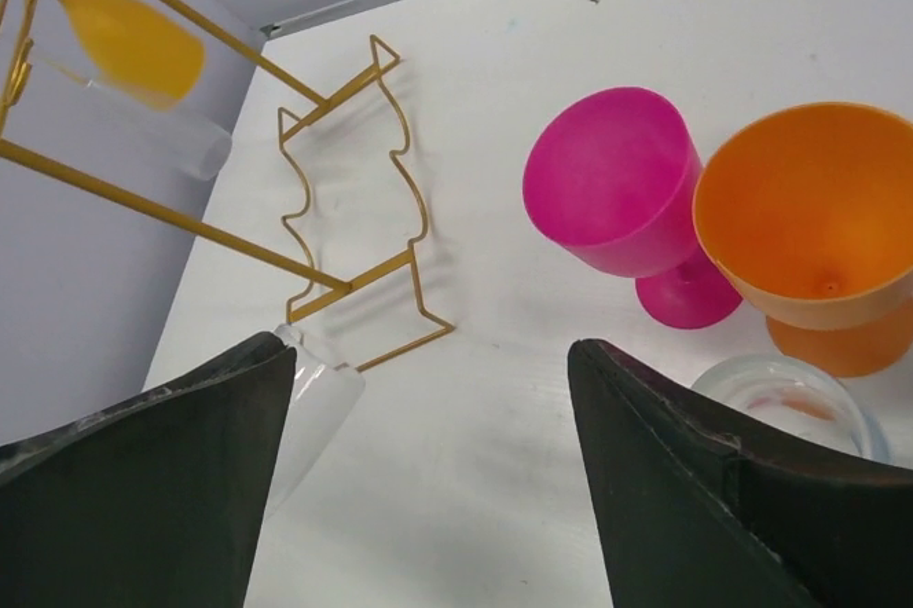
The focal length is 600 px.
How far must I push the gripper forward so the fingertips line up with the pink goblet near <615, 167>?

The axial distance from the jaws to the pink goblet near <615, 167> is 17.6 cm.

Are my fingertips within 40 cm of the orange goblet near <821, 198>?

yes

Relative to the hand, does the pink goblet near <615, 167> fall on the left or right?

In this image, the pink goblet near <615, 167> sits on the gripper's right.

